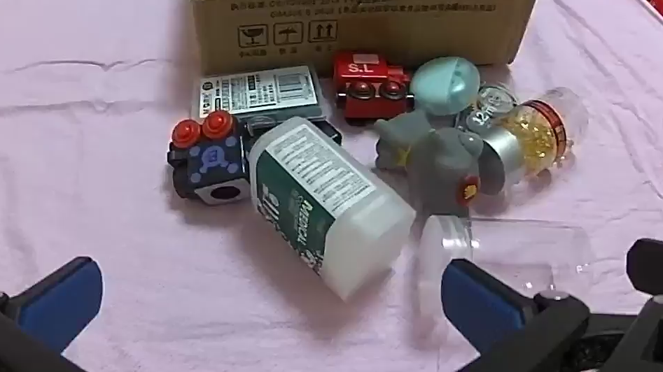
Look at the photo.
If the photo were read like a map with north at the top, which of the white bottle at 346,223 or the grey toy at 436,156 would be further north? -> the grey toy
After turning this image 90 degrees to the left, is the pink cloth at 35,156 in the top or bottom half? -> bottom
